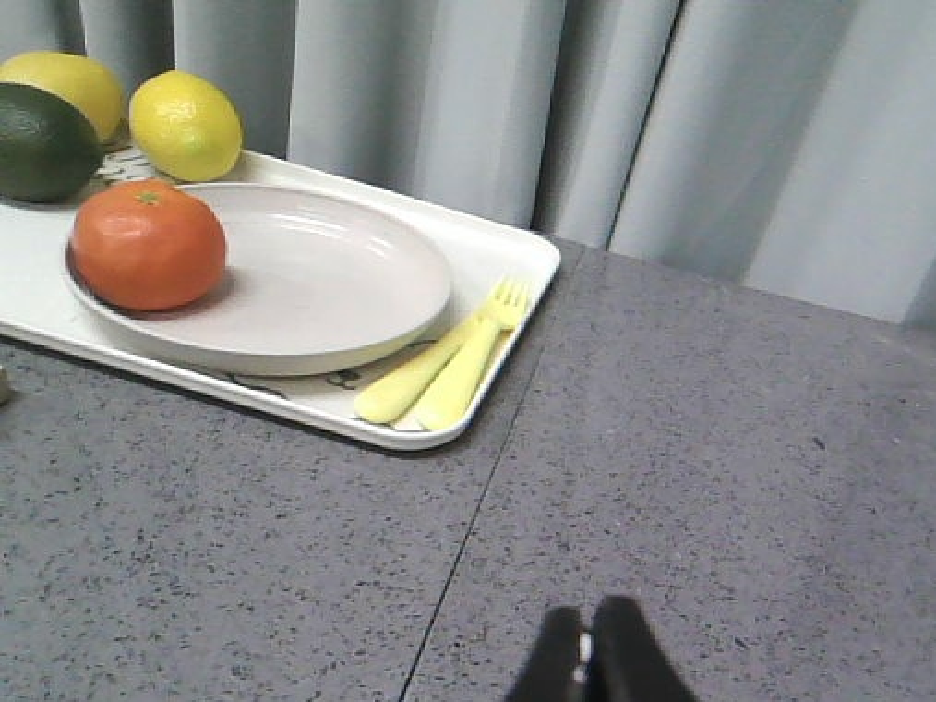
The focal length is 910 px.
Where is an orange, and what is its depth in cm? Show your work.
Location: (144, 239)
Endpoints: (148, 180), (148, 309)
Size in pixels = 309 − 180 = 129 px
Physical size ≈ 6.5 cm
Depth = focal length × physical size / size in pixels = 910 × 6.5 / 129 = 45.9 cm
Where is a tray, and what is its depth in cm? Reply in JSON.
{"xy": [482, 250], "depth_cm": 61.8}
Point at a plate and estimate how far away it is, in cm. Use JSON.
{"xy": [329, 285], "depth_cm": 53.6}
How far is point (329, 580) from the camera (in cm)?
35.3
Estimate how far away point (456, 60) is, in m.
0.625
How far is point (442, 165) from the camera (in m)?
0.669
